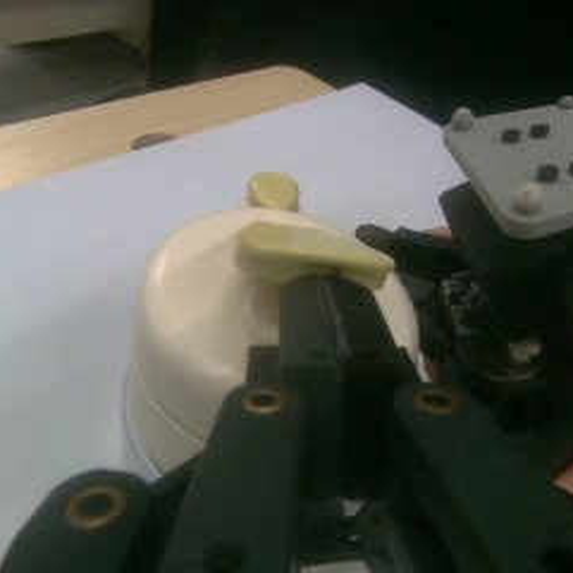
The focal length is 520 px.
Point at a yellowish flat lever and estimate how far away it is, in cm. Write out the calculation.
Pixel: (306, 254)
Edge pixels: (236, 247), (392, 270)
Apparent size = √((392 - 236)² + (270 - 247)²) = 158 px
True size ≈ 3.0 cm
Distance = focal length × true size / apparent size = 520 × 3.0 / 158 = 9.9 cm
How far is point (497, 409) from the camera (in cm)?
14.0
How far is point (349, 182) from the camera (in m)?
0.401
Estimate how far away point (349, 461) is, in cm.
8.0
